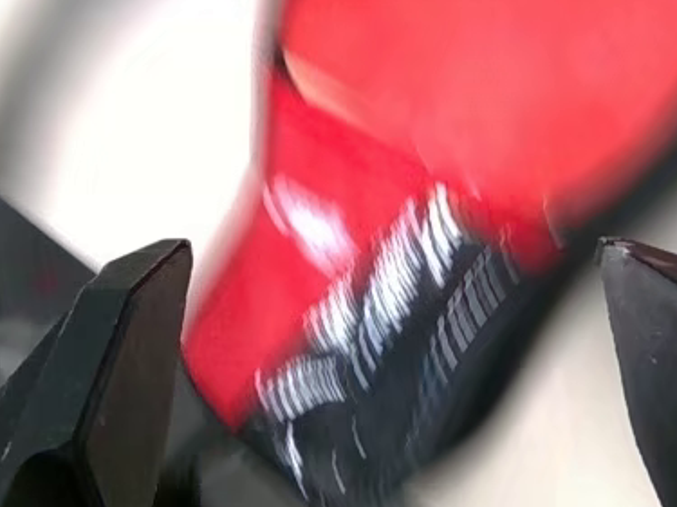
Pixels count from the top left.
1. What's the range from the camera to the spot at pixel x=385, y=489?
About 234 millimeters.
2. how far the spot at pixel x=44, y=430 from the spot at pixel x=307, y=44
The distance is about 215 millimeters.
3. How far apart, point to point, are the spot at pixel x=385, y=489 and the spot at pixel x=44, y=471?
About 175 millimeters, straight-line.
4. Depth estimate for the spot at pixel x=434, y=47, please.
Its depth is about 240 millimeters.
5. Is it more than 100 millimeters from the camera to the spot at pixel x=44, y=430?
No.
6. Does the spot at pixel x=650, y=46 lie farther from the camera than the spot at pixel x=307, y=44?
No.
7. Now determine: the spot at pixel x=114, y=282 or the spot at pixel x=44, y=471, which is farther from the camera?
Probably the spot at pixel x=114, y=282.
